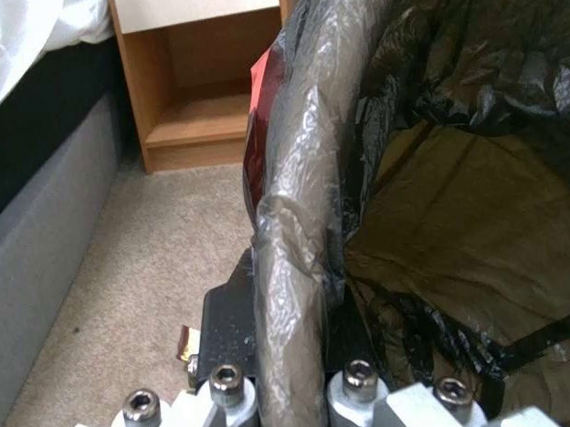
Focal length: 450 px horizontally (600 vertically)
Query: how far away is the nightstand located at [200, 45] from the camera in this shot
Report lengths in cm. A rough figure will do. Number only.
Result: 126
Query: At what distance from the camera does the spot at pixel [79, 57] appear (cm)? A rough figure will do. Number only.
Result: 88
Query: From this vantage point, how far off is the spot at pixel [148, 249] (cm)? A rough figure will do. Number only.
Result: 81
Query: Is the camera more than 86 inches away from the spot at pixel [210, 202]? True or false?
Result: False.
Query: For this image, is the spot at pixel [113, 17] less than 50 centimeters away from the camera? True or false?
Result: False.
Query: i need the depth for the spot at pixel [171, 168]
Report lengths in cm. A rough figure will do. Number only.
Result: 110
